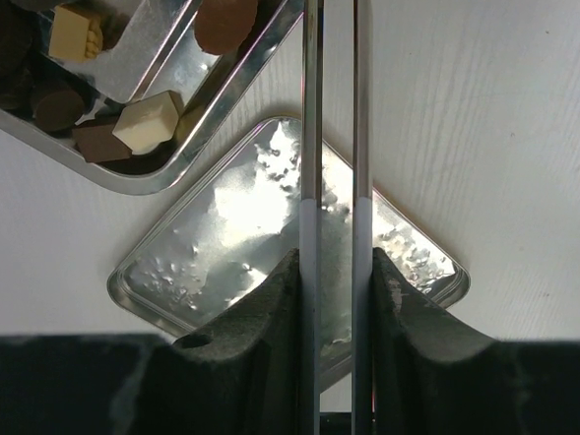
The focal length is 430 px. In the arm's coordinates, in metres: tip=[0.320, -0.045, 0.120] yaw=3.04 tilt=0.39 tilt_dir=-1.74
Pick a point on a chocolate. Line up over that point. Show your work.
Chocolate: at (224, 21)
Where the gripper would land: (332, 143)
Offset right in the image ≈ -0.049 m
Offset up in the image ≈ 0.067 m
Image right, in the arm's axes = (cos(yaw), sin(yaw)) = (cos(3.04), sin(3.04)) = (-0.995, 0.101)
Image up, in the arm's axes = (-sin(yaw), cos(yaw)) = (-0.101, -0.995)
Move = offset right × image right + offset up × image up = -0.049 × (-0.995, 0.101) + 0.067 × (-0.101, -0.995) = (0.042, -0.072) m
New position = tip + move = (0.320, -0.045) + (0.042, -0.072) = (0.362, -0.117) m
Distance to move = √(0.042² + (-0.072)²) = 0.083 m
Lined up before the move (within 0.02 m)? 0.083 ≥ 0.02, so no
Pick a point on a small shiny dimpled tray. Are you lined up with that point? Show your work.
Small shiny dimpled tray: at (218, 242)
Where the gripper would land: (332, 143)
Offset right in the image ≈ -0.075 m
Offset up in the image ≈ -0.068 m
Image right, in the arm's axes = (cos(yaw), sin(yaw)) = (cos(3.04), sin(3.04)) = (-0.995, 0.101)
Image up, in the arm's axes = (-sin(yaw), cos(yaw)) = (-0.101, -0.995)
Move = offset right × image right + offset up × image up = -0.075 × (-0.995, 0.101) + (-0.068) × (-0.101, -0.995) = (0.081, 0.060) m
New position = tip + move = (0.320, -0.045) + (0.081, 0.060) = (0.401, 0.015) m
Distance to move = √(0.081² + 0.060²) = 0.101 m
Lined up (within 0.02 m)? 0.101 ≥ 0.02, so no
